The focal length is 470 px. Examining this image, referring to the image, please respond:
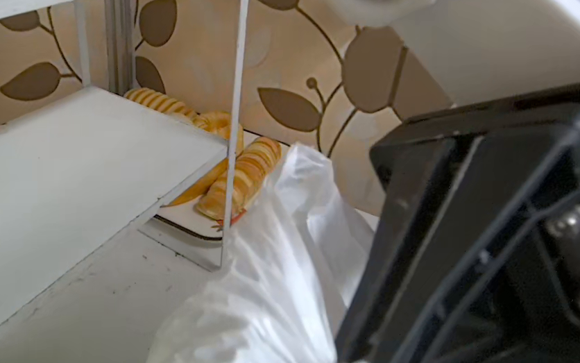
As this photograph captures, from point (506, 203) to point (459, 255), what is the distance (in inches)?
0.61

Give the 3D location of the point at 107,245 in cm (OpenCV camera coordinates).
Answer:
(-13.2, 4.3, 31.9)

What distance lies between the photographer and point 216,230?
0.58m

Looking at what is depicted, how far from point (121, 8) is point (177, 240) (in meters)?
0.42

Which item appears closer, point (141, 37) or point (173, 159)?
point (173, 159)

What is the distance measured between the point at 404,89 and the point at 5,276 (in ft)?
1.76

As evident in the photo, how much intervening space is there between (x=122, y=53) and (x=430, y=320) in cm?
79.7

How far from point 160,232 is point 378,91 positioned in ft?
1.15

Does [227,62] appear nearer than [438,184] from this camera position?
No

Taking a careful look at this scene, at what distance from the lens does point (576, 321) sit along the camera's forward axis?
4.90 inches

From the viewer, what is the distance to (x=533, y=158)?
0.12 metres

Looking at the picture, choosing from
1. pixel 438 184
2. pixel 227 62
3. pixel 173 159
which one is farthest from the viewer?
pixel 227 62

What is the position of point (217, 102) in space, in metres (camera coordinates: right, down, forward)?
(-0.129, -0.127, 0.786)

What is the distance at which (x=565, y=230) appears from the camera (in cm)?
12.0

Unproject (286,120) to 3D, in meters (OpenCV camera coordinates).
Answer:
(-0.011, -0.092, 0.750)

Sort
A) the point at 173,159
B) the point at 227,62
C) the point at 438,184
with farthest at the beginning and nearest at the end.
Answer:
the point at 227,62
the point at 173,159
the point at 438,184

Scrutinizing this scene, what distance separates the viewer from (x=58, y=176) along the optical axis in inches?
14.39

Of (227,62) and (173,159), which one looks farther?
(227,62)

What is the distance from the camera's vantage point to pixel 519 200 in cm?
11.3

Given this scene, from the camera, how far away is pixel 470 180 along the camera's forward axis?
12.4cm

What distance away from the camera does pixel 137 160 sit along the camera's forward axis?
400 mm

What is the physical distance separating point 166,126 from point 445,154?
0.36m

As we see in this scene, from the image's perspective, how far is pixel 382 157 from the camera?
0.555 ft
